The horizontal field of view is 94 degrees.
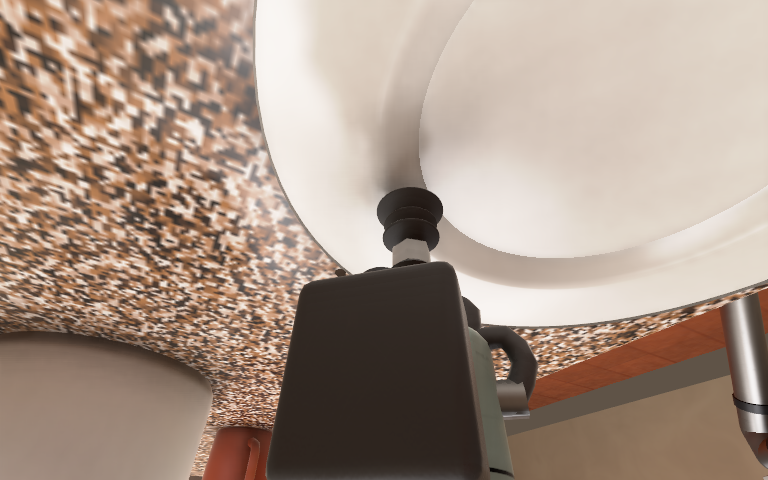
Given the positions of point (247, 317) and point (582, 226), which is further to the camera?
point (247, 317)

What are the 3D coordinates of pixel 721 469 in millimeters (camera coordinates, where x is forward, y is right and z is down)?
(2630, 2481, 1687)

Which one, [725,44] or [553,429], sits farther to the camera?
[553,429]

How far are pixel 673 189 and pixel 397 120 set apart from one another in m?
0.125

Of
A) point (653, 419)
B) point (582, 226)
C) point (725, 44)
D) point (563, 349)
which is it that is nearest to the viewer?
point (725, 44)

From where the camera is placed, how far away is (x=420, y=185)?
0.151m

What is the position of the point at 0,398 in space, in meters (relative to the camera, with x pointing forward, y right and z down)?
(0.240, -0.257, 0.106)

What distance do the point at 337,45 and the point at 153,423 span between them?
315 millimetres

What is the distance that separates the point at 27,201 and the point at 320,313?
0.633 ft

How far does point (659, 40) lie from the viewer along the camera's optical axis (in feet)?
0.357

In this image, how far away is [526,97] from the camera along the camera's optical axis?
123mm

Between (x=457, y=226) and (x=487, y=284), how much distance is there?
0.042 metres

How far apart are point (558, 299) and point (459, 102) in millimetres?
133

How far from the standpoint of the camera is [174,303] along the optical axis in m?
0.242

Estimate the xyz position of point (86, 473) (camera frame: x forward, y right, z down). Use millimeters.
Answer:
(238, -198, 155)

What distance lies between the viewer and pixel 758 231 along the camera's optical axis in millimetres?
159

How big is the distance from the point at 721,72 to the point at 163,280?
0.913ft

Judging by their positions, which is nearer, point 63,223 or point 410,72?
point 410,72

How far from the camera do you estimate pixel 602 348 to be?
0.287m

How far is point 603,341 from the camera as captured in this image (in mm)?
277

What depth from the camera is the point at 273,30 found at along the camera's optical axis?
0.097 metres

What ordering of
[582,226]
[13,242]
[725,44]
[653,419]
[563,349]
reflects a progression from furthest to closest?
[653,419], [563,349], [13,242], [582,226], [725,44]

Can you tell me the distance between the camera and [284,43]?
0.326 ft
